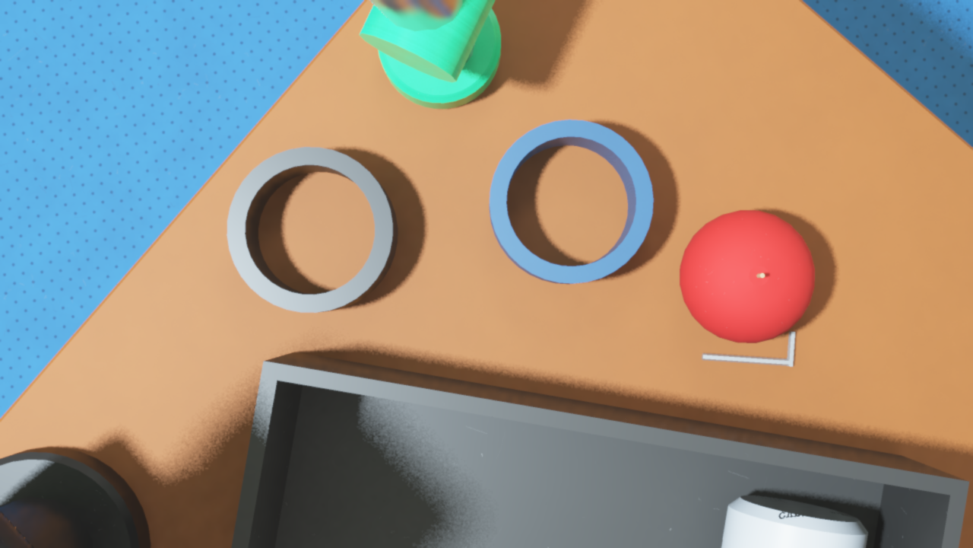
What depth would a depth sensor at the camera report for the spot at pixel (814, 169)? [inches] 33.7 in
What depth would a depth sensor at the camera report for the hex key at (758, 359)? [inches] 33.5 in
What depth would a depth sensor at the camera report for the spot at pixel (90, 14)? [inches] 65.1 in
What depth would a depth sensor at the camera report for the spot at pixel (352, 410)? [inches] 33.5 in
